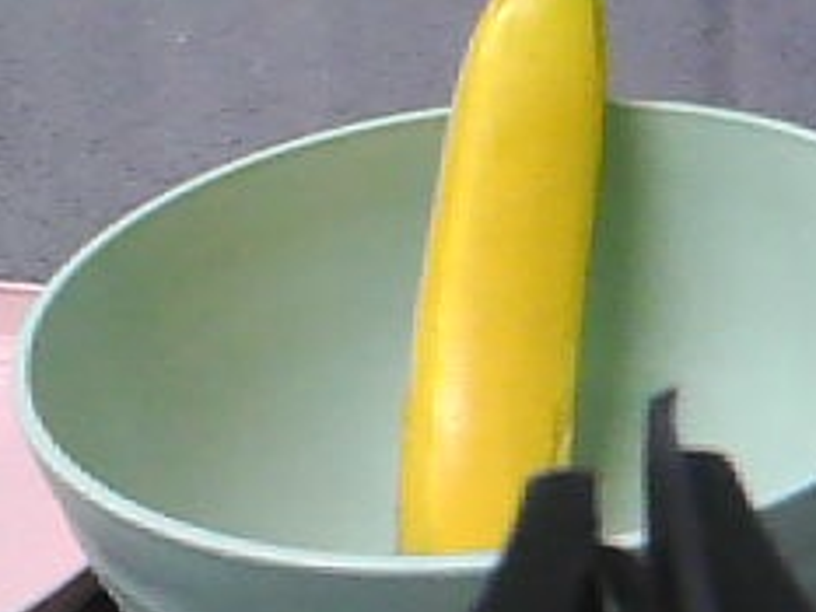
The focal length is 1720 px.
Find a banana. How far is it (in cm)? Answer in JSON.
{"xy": [523, 148], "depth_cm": 41.4}
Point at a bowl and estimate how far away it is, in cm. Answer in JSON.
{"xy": [218, 347], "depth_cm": 42.0}
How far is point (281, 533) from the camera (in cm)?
40.8
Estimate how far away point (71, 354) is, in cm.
36.9
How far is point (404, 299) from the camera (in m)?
0.45
